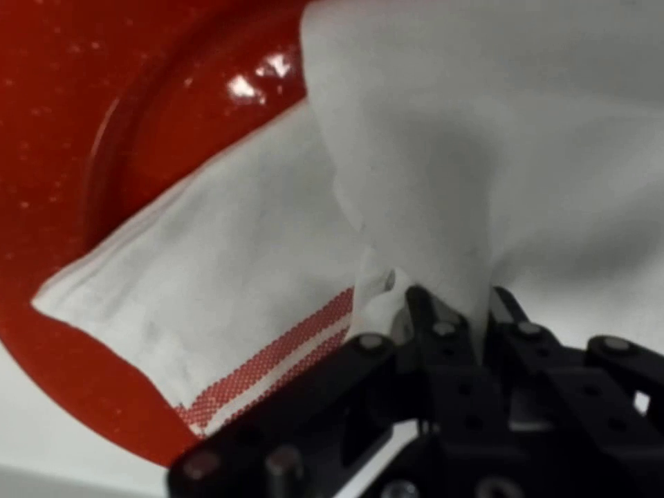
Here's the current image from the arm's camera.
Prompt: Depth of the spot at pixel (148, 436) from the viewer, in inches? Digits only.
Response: 8.8

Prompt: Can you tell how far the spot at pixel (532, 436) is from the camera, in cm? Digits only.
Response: 9.4

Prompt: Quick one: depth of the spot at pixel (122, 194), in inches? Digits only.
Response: 6.7

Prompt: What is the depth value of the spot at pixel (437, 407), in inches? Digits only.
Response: 3.7

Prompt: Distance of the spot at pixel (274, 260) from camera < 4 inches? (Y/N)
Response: N

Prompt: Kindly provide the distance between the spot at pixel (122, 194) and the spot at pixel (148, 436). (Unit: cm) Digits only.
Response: 11.3

